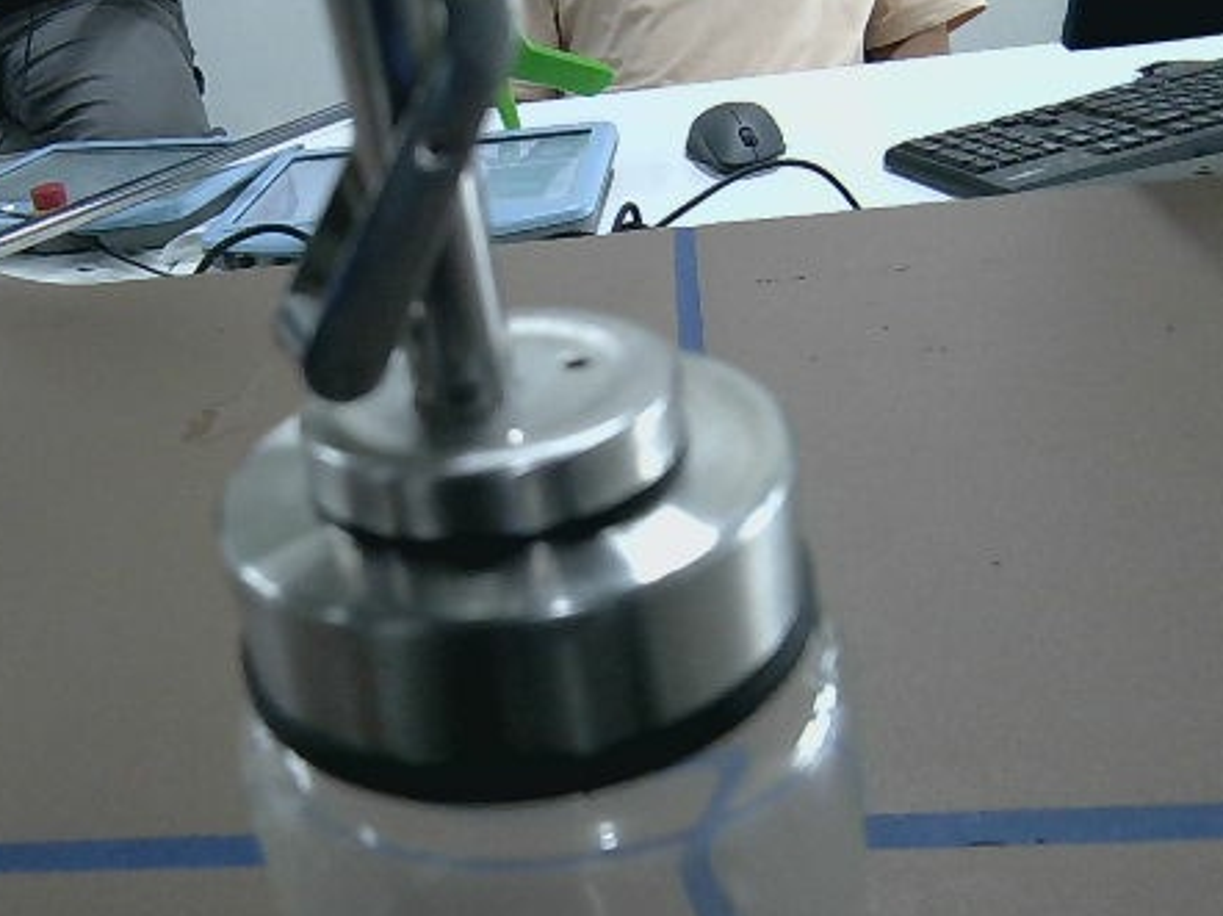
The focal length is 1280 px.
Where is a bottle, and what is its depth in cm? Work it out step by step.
Location: (554, 765)
Opposite edges: (230, 567), (792, 512)
Span in the image = √((792 - 230)² + (567 - 512)²) = 565 px
Physical span ≈ 4.9 cm
Depth = focal length · physical span / span in the image = 1280 · 4.9 / 565 = 11.1 cm
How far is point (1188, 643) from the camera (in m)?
0.324
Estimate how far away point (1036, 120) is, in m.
0.968
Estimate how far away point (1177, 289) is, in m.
0.500
